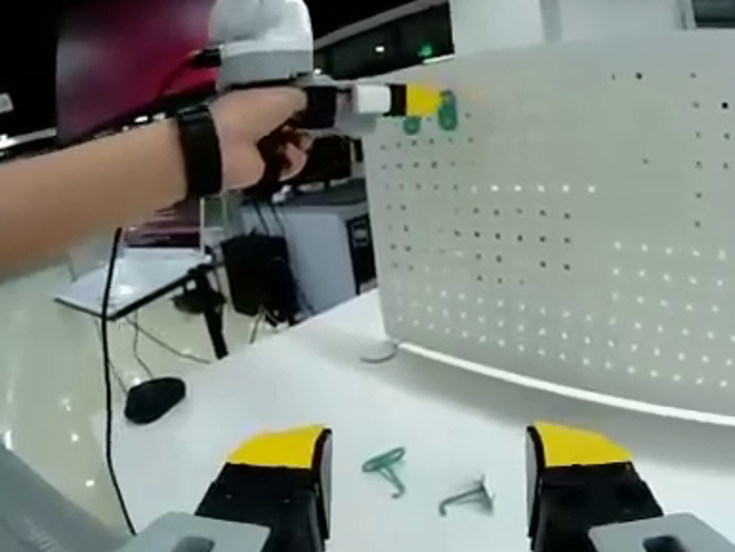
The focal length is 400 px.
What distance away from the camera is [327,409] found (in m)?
0.459

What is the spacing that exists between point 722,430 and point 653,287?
0.177 m

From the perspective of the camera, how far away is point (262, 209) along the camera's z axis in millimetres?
2777

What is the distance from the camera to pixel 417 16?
335.1cm

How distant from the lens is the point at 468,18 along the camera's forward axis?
237.9 cm

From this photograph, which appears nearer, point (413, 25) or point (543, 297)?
point (543, 297)

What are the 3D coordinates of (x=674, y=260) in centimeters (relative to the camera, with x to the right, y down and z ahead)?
(26.8, -0.8, 28.0)

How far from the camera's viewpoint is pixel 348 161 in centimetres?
324.9

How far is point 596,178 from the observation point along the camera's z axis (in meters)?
0.313

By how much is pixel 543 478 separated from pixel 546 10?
293.7 centimetres

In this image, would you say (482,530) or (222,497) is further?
(482,530)

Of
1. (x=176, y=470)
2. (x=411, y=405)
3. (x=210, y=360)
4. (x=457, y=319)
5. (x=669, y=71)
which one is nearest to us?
(x=669, y=71)

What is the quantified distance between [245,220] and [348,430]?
9.212ft

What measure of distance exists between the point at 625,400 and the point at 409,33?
4.021 m

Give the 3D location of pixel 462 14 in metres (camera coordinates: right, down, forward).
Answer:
(0.632, -1.879, 2.401)

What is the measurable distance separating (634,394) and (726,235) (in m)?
0.191

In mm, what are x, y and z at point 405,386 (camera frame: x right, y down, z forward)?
(44, 137, 485)

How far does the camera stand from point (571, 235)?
34.9cm

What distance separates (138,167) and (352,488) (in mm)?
306

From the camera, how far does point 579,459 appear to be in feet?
0.264

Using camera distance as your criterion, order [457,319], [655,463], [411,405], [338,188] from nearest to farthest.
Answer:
[655,463] → [411,405] → [457,319] → [338,188]

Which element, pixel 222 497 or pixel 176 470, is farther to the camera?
pixel 176 470

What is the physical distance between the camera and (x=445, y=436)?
1.261ft
